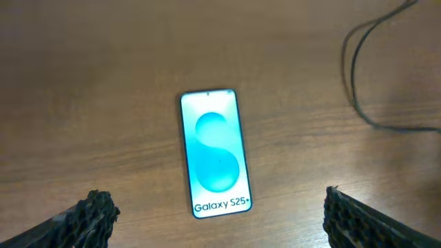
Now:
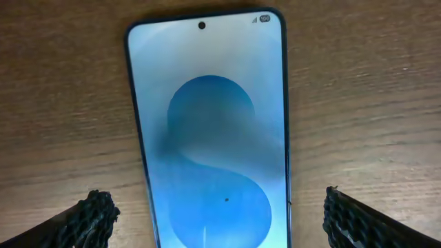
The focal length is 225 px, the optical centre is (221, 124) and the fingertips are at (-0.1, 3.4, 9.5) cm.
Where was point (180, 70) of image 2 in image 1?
[200, 110]
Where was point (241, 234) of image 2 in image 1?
[226, 177]
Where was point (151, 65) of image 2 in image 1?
[189, 109]
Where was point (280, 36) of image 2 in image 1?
[234, 98]
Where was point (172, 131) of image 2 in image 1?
[197, 133]
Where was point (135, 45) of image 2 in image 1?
[183, 102]
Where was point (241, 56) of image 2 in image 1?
[222, 105]
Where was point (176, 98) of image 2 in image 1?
[199, 120]
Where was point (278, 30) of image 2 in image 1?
[233, 96]
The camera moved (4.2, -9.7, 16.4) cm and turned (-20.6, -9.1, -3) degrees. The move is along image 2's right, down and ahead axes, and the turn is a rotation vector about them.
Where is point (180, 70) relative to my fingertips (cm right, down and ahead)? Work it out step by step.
In image 1: (200, 110)
Lens distortion: small
With the camera's turn undone = (200, 110) rotated by (20.6, 9.1, 3) degrees = (239, 23)
Shift in x = 239 - 180 = 59 px
Pixels from centre = 239 - 221 = 18 px
Depth = (focal length · move right - pixels from centre · move ahead) / shift = (225 · 4.2 - 18 · 16.4) / 59 = (945 - 295.2) / 59 = 649.8 / 59 = 11.0 cm
Right of the camera = (x - centre x) · depth / focal length = (180 - 221) · 11.0 / 225 = -2.0 cm
Down from the camera = (y - centre y) · depth / focal length = (70 - 124) · 11.0 / 225 = -2.6 cm
From the fingertips = (right, down, depth) - fingertips = (-2.0, -2.6, 11.0) - (-0.1, 3.4, 9.5) = (-1.9, -6.0, 1.5) cm
Between the fingers? no
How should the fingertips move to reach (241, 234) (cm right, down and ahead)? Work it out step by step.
In image 1: (226, 177)
Lens distortion: small
With the camera's turn undone = (226, 177) rotated by (20.6, 9.1, 3) degrees = (261, 96)
Shift in y = 96 - 234 = -138 px
Pixels from centre = 96 - 124 = -28 px
Depth = (focal length · move down - pixels from centre · move ahead) / shift = (225 · (-9.7) - (-28) · 16.4) / (-138) = (-2182.5 - (-459.2)) / (-138) = -1723.3 / (-138) = 12.5 cm
Right of the camera = (x - centre x) · depth / focal length = (241 - 221) · 12.5 / 225 = 1.1 cm
Down from the camera = (y - centre y) · depth / focal length = (234 - 124) · 12.5 / 225 = 6.1 cm
From the fingertips = (right, down, depth) - fingertips = (1.1, 6.1, 12.5) - (-0.1, 3.4, 9.5) = (1.2, 2.7, 3.0) cm
Between the fingers? no
